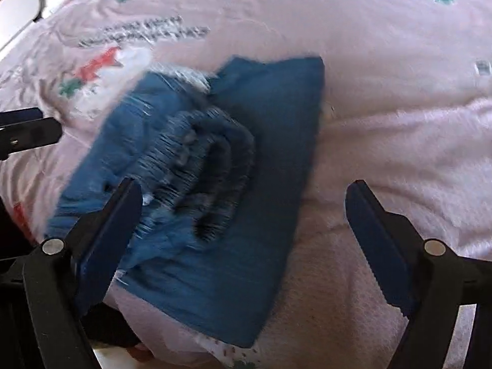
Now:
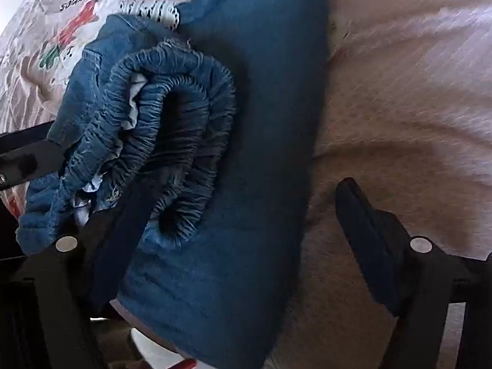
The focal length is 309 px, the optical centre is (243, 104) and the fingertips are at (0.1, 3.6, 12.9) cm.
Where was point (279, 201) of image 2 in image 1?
[277, 226]
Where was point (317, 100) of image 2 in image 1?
[308, 163]
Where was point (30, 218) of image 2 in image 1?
[63, 220]
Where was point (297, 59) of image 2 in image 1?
[298, 134]
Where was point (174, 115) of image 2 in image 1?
[212, 160]
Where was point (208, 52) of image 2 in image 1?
[241, 122]
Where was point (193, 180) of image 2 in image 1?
[218, 205]
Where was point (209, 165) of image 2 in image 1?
[233, 196]
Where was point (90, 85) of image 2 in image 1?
[134, 126]
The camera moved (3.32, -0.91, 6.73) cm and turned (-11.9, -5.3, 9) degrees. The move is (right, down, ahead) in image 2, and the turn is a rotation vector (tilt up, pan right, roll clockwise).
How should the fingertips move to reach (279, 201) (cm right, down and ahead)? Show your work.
In image 1: (277, 226)
Lens distortion: too large to triangulate
Depth by eye ≈ 12.3 cm
Right of the camera ≈ 1.5 cm
Down from the camera ≈ 4.0 cm
From the fingertips = (right, down, depth) - fingertips = (1.5, 4.0, 12.3) - (0.1, 3.6, 12.9) = (1.4, 0.4, -0.6) cm
Between the fingers? yes
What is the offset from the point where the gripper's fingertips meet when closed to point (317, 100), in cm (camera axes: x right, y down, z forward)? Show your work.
In image 1: (308, 163)
Lens distortion: too large to triangulate
Depth by eye ≈ 14.1 cm
Right of the camera = (x - centre x) × depth / focal length = (317 - 243) × 14.1 / 309 = 3.4 cm
Down from the camera = (y - centre y) × depth / focal length = (100 - 104) × 14.1 / 309 = -0.2 cm
From the fingertips = (right, down, depth) - fingertips = (3.4, -0.2, 14.1) - (0.1, 3.6, 12.9) = (3.3, -3.8, 1.2) cm
Between the fingers? no
